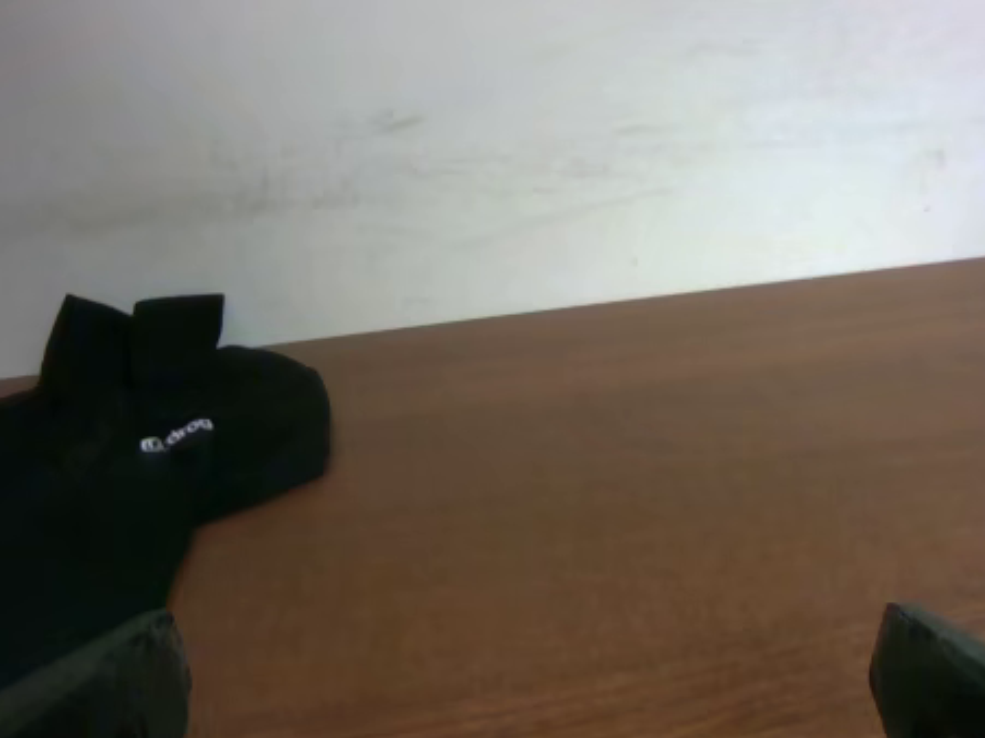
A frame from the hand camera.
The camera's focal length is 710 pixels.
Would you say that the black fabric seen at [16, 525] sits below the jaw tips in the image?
no

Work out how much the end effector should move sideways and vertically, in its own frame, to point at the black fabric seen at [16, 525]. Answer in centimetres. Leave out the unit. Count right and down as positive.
-29.8, 17.3

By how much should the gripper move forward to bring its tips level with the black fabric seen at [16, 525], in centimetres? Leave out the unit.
25.7

